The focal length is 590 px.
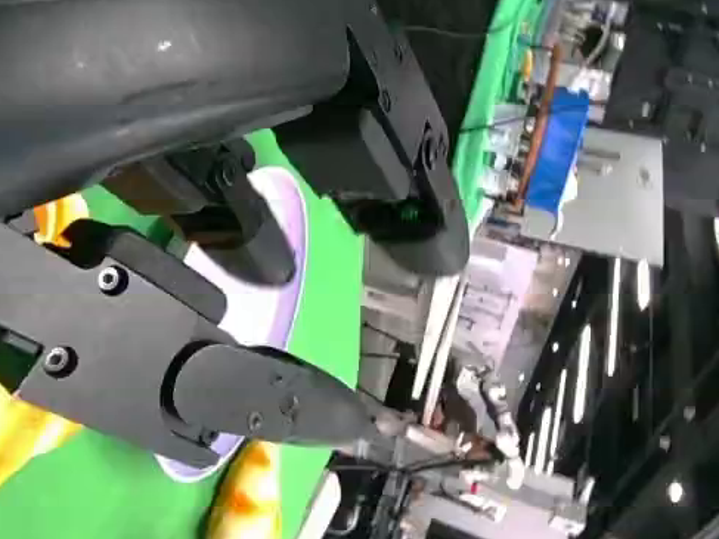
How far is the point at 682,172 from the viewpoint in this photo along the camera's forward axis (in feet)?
7.340

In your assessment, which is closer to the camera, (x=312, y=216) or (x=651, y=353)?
(x=312, y=216)

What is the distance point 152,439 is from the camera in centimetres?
10.1

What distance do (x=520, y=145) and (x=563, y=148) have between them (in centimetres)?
9.4

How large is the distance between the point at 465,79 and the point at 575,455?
5.962m

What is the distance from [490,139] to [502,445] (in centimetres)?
180.9

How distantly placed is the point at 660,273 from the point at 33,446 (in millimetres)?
6868

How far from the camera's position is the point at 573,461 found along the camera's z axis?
19.942ft

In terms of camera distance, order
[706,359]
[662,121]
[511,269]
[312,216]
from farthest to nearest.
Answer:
[511,269], [706,359], [662,121], [312,216]

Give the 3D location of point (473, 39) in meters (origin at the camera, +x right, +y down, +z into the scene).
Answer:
(0.183, -0.373, 0.924)

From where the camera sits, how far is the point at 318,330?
2.059 ft

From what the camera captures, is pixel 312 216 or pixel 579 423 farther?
pixel 579 423

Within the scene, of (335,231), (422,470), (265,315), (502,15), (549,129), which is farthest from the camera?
(422,470)

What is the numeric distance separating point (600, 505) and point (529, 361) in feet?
5.647

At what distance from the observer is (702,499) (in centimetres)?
434.6

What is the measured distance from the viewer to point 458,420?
351.1 cm

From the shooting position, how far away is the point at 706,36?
2154mm

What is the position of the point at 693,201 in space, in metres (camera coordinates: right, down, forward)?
(1.303, -0.266, 2.246)

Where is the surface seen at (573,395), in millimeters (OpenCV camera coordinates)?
(2310, 1360, 6314)

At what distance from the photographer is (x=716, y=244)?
5.654 m

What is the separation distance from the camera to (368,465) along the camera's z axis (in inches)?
113.84

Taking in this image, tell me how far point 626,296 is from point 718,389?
1690 millimetres

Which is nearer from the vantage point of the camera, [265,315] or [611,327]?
[265,315]
